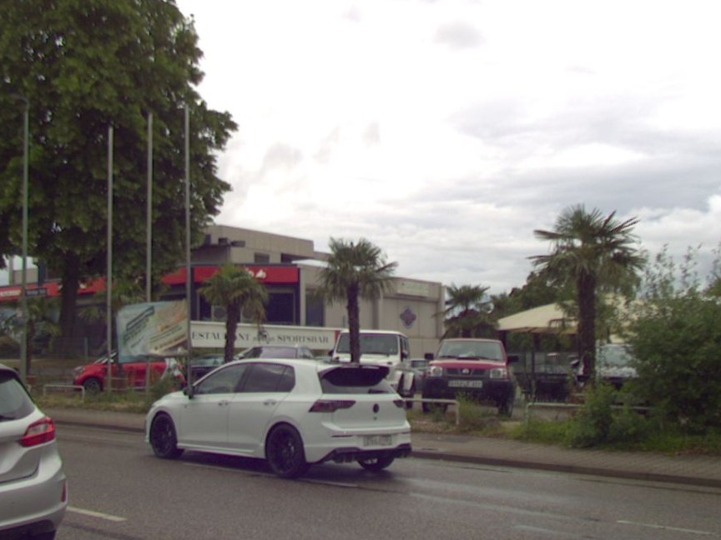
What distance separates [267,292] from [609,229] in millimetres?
8913

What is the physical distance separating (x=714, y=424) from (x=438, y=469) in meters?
4.75

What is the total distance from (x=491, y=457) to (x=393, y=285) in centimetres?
677

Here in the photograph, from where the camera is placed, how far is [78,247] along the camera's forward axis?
2829 cm

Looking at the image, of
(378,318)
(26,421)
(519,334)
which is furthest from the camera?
(378,318)

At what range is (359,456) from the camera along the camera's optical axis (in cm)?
905

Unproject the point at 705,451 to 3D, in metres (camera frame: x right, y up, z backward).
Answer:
(4.94, -2.55, -12.21)

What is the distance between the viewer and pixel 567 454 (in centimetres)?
1247

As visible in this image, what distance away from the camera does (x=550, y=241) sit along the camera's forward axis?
15.0 metres

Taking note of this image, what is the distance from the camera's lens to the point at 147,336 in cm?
2099

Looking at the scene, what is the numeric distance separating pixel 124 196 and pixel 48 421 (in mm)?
24554

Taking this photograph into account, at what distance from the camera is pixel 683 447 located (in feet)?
40.6

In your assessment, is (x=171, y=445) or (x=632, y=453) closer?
(x=171, y=445)

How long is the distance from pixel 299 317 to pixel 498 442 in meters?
31.1

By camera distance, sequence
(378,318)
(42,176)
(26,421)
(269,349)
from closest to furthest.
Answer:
(26,421) < (42,176) < (269,349) < (378,318)

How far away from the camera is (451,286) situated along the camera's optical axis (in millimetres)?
28624

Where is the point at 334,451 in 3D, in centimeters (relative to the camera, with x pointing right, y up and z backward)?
(-31, -200, -930)

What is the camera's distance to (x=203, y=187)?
1229 inches

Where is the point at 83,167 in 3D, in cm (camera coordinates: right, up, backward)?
(-962, 346, -2855)

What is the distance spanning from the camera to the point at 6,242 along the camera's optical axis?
3023cm

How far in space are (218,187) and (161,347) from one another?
11922 mm

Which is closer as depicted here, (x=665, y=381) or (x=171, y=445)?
(x=171, y=445)
